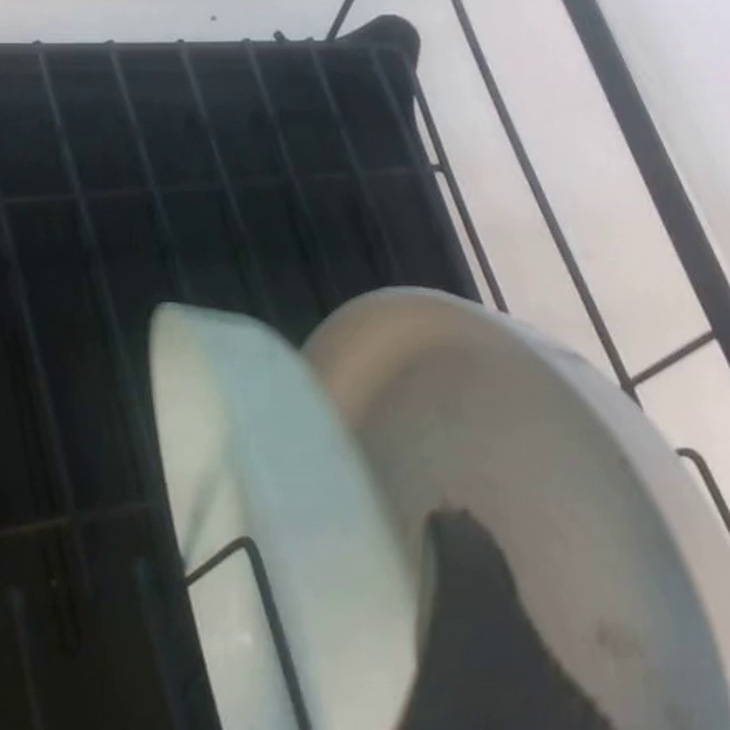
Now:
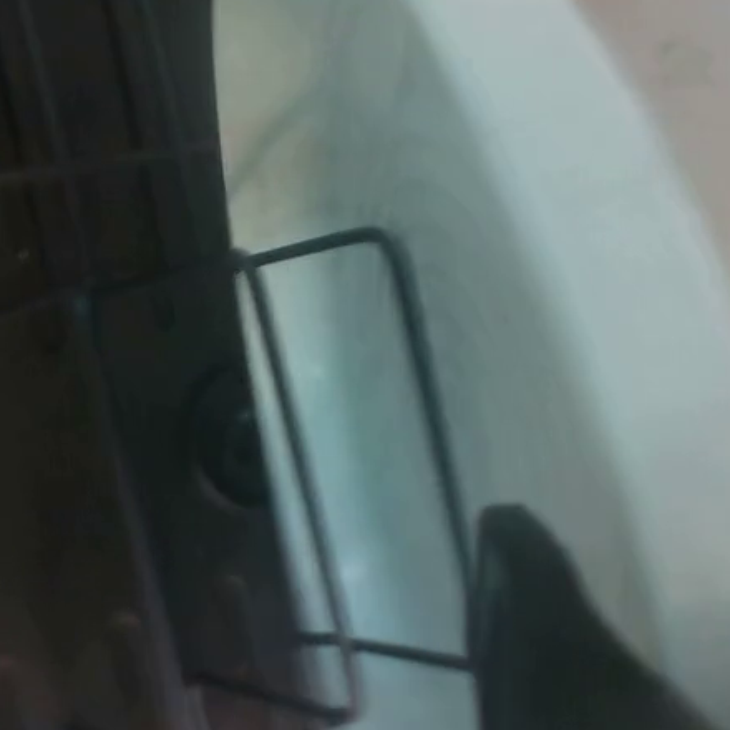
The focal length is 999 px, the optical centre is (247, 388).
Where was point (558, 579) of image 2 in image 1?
on the gripper
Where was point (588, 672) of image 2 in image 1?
on the gripper
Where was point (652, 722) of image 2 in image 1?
on the gripper
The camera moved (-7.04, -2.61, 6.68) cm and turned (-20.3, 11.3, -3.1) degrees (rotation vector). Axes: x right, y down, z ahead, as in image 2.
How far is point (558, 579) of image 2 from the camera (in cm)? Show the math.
In image 1: it moves with the camera, so can't triangulate
Estimated depth ≈ 9.5 cm
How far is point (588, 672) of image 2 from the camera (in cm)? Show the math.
In image 1: it moves with the camera, so can't triangulate
Estimated depth ≈ 7.8 cm
